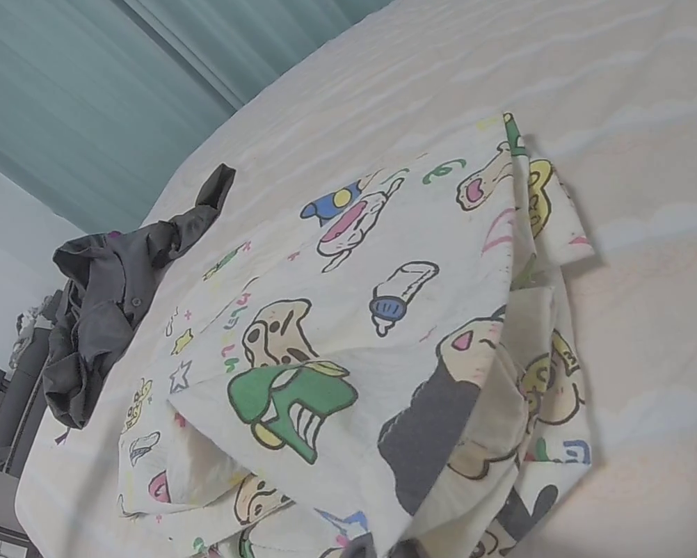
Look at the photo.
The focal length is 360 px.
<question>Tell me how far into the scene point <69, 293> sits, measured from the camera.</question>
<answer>I'd estimate 60.0 centimeters.</answer>
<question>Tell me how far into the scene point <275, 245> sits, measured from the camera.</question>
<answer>I'd estimate 23.6 centimeters.</answer>
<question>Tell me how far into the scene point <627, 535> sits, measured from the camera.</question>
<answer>I'd estimate 6.5 centimeters.</answer>
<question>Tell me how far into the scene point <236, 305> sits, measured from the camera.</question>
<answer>I'd estimate 20.7 centimeters.</answer>
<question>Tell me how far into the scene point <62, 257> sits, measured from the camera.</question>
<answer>I'd estimate 55.0 centimeters.</answer>
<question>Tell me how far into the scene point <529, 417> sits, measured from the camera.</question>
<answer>I'd estimate 9.4 centimeters.</answer>
